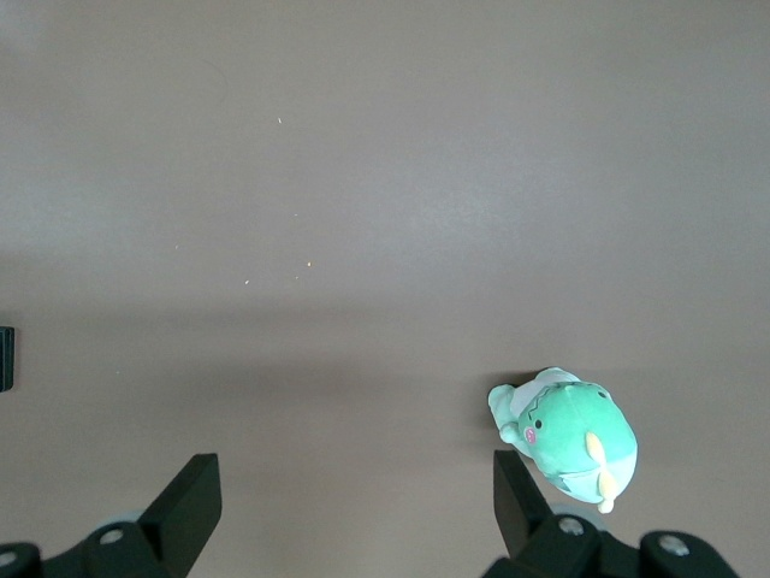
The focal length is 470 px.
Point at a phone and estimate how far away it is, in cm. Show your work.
Location: (6, 357)
Edge pixels: (7, 326), (7, 390)
Span in the image = 390 - 326 = 64 px
Actual span ≈ 8.4 cm
Depth = focal length * actual span / span in the image = 470 * 8.4 / 64 = 61.7 cm
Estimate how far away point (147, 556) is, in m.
0.097
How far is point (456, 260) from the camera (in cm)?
58.3
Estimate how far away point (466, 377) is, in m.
0.596
